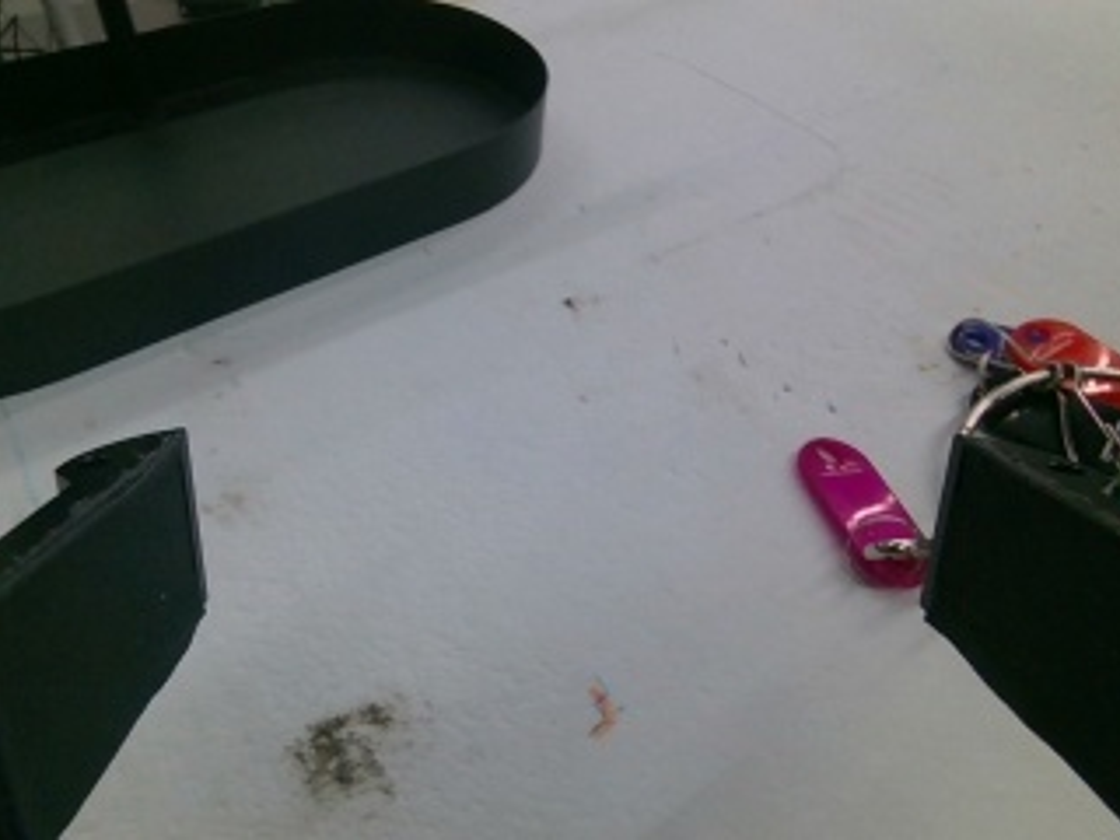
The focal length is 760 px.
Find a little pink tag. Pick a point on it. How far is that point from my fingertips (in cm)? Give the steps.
Where the fingertips would meet: pixel (551, 470), depth ≈ 11.4 cm
Little pink tag: pixel (859, 509), depth ≈ 19.6 cm
Ahead = object depth − fingertip depth = 19.6 − 11.4 = 8.2 cm
Right of the fingertips ≈ 8.7 cm
Down from the fingertips ≈ 1.6 cm
Distance = √(ahead² + right² + down²) = √(8.2² + 8.7² + 1.6²) = 12.1 cm
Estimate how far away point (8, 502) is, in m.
0.200
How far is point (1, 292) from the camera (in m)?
0.254
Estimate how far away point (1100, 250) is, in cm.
28.5
